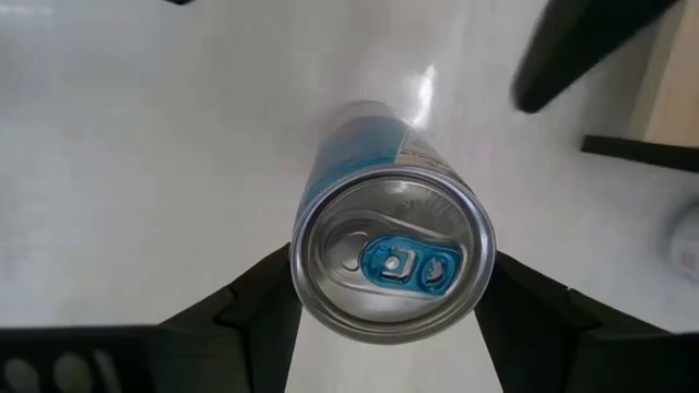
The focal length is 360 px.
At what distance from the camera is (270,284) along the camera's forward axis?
0.07m

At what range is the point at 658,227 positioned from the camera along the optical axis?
0.24m

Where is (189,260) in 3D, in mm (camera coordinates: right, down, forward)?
(-109, 41, 233)

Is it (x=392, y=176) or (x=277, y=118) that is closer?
(x=392, y=176)

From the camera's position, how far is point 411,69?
8.29 inches

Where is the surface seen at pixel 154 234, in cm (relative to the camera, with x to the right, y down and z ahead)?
(-13.0, 2.3, 22.7)

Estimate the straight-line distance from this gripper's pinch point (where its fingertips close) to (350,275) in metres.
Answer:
0.03

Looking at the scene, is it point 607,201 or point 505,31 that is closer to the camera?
point 505,31

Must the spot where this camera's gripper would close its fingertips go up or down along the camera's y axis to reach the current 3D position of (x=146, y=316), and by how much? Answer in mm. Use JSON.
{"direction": "down", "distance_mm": 62}

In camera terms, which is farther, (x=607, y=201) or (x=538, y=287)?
(x=607, y=201)

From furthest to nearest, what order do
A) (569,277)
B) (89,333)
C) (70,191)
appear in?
(569,277) → (70,191) → (89,333)

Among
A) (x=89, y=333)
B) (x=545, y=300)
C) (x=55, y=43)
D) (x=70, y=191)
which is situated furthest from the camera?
(x=70, y=191)

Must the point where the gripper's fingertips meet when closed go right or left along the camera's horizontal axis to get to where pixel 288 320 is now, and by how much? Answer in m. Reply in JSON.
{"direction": "left", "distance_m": 0.027}

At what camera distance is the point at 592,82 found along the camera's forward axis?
0.712ft

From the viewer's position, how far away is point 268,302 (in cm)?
7.2

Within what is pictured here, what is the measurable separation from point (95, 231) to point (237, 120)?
118mm

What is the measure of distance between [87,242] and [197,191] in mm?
80

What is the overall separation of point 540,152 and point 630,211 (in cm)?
8.1

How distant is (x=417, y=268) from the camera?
0.267ft

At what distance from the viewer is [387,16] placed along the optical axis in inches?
7.97

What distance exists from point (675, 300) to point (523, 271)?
0.27 m

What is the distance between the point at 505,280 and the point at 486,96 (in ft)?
0.54

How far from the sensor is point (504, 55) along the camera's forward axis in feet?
0.69

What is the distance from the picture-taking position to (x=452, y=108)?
217mm

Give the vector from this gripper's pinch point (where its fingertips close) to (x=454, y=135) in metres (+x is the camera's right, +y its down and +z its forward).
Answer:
(0.052, -0.058, 0.112)

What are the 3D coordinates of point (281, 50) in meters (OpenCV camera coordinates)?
(-0.043, -0.086, 0.205)

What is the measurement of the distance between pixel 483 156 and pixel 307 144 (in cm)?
11.2
